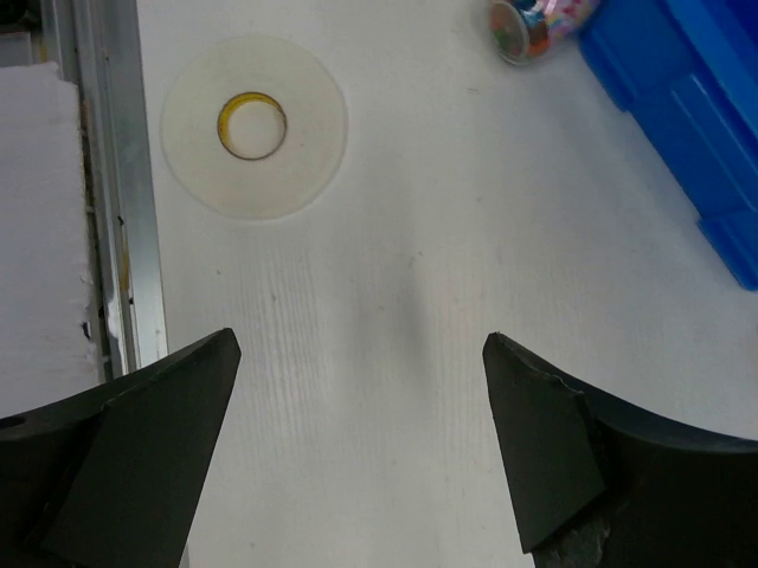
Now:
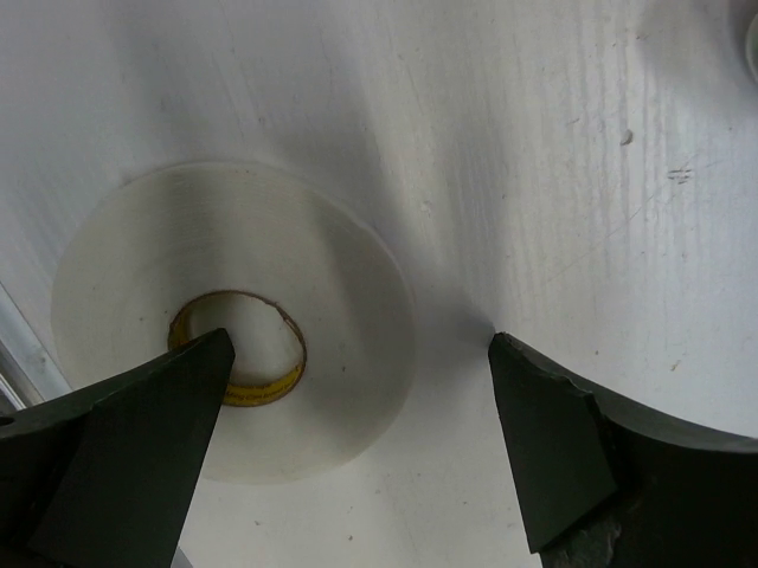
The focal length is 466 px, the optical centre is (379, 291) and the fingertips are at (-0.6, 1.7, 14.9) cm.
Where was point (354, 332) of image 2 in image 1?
[312, 124]
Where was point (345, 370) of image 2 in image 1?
[302, 146]
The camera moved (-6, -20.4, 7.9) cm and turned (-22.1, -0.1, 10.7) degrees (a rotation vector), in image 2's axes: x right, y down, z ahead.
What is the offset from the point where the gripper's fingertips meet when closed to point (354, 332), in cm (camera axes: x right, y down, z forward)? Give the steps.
In image 1: (312, 124)
Lens distortion: small
With the camera's turn undone = (312, 124) rotated by (22.1, 0.1, -10.7) degrees = (239, -103)
Parallax in y = -103 - 332 = -435 px
Pixels from centre = -103 - 291 = -394 px
Depth = (focal length * move down - pixels from centre * move ahead) / parallax = (466 * (-20.4) - (-394) * 7.9) / (-435) = (-9506.4 - (-3112.6)) / (-435) = -6393.8 / (-435) = 14.7 cm
Right of the camera = (x - centre x) * depth / focal length = (354 - 379) * 14.7 / 466 = -0.8 cm
Down from the camera = (y - centre y) * depth / focal length = (332 - 291) * 14.7 / 466 = 1.3 cm
From the fingertips = (right, down, depth) - fingertips = (-0.8, 1.3, 14.7) - (-0.6, 1.7, 14.9) = (-0.2, -0.4, -0.2) cm
Between the fingers? yes
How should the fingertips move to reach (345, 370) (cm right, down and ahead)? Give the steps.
In image 1: (302, 146)
Lens distortion: small
With the camera's turn undone = (302, 146) rotated by (22.1, 0.1, -10.7) degrees = (235, -67)
Parallax in y = -67 - 370 = -437 px
Pixels from centre = -67 - 291 = -358 px
Depth = (focal length * move down - pixels from centre * move ahead) / parallax = (466 * (-20.4) - (-358) * 7.9) / (-437) = (-9506.4 - (-2828.2)) / (-437) = -6678.2 / (-437) = 15.3 cm
Right of the camera = (x - centre x) * depth / focal length = (345 - 379) * 15.3 / 466 = -1.1 cm
Down from the camera = (y - centre y) * depth / focal length = (370 - 291) * 15.3 / 466 = 2.6 cm
From the fingertips = (right, down, depth) - fingertips = (-1.1, 2.6, 15.3) - (-0.6, 1.7, 14.9) = (-0.5, 0.9, 0.4) cm
Between the fingers? yes
